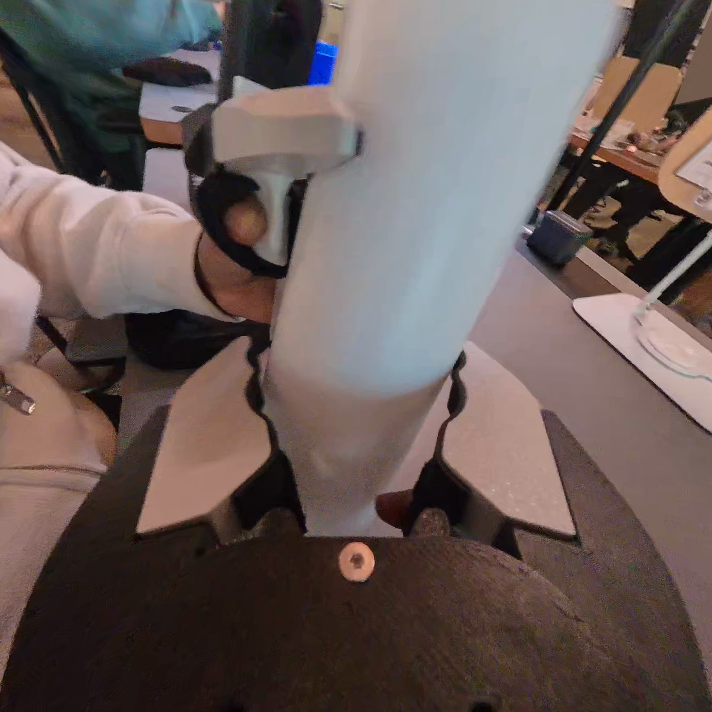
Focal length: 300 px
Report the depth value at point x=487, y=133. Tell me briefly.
Seen from the camera, point x=487, y=133 lies at a depth of 6.3 cm.
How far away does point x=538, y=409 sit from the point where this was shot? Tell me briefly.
Point x=538, y=409 is at a depth of 8.8 cm.
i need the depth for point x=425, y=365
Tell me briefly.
The depth of point x=425, y=365 is 9.5 cm.
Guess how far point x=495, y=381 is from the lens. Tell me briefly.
The z-distance from the camera to point x=495, y=381 is 9.8 cm.
